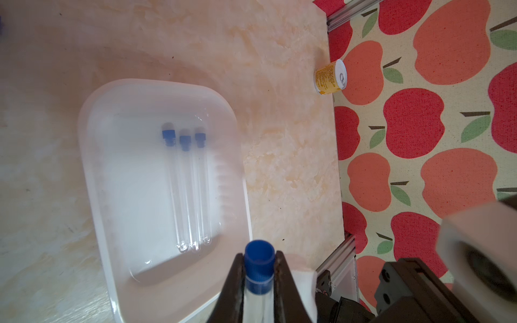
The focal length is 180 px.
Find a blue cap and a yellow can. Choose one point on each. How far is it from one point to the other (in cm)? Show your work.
Blue cap: pixel (259, 251), depth ≈ 8.7 cm
Yellow can: pixel (331, 79), depth ≈ 48.8 cm
Gap across the image ≈ 31.7 cm
Depth gap = 48.8 - 8.7 = 40.1 cm
Total distance = √(gap across the image² + depth gap²) = √(31.7² + 40.1²) = 51.1 cm
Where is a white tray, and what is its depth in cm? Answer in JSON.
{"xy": [164, 284], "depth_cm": 24.2}
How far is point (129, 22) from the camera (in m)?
0.228
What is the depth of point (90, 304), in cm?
19.7
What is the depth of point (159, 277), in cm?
23.9
